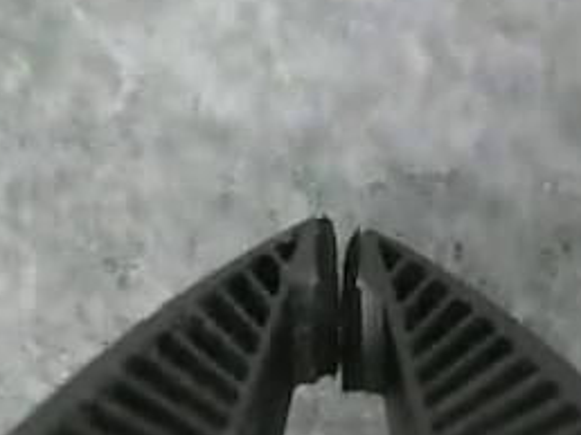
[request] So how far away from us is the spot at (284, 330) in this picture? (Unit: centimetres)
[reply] 11.4 centimetres
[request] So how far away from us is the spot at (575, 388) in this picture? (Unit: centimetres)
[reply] 9.7 centimetres
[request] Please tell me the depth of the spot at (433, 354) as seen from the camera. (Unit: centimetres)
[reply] 10.5 centimetres
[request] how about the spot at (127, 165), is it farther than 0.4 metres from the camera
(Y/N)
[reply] N
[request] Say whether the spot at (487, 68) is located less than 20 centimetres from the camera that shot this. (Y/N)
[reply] Y
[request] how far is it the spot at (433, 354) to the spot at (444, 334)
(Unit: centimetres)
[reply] 0.7 centimetres
